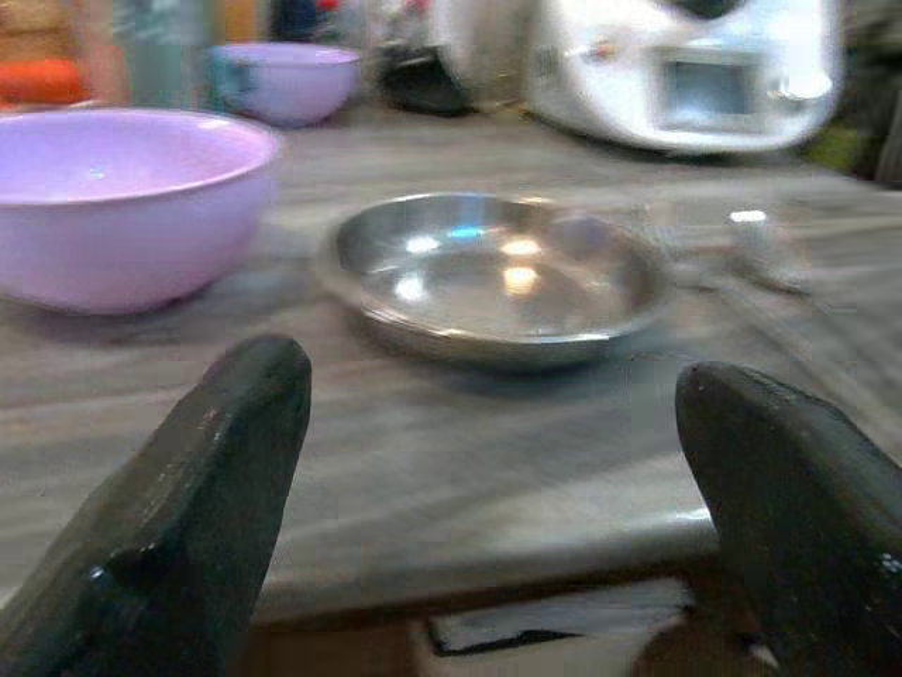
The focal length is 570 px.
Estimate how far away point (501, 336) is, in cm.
19.9
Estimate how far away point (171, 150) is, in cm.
28.8
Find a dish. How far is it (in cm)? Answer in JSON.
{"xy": [493, 277], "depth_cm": 29.0}
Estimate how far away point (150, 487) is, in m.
0.060
